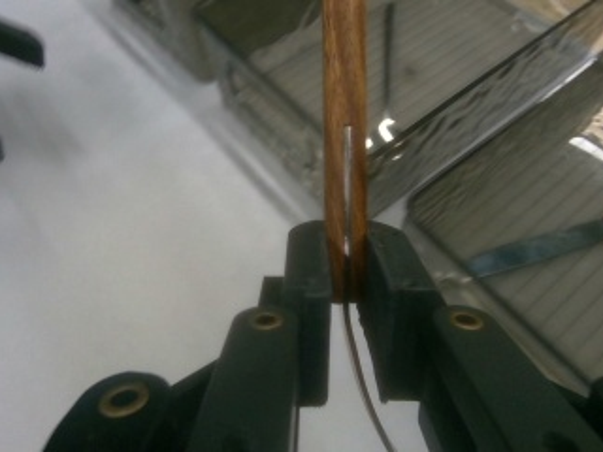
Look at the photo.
<question>Which object has the greater depth, point (x=161, y=64) or point (x=357, y=144)?</question>
<answer>point (x=161, y=64)</answer>
<question>Could you estimate how far point (x=202, y=319) is from the camera? Roughly is fine.</question>
<answer>around 237 mm</answer>
<question>Depth to point (x=155, y=147), please. Roughly is fine.</question>
<answer>around 296 mm</answer>
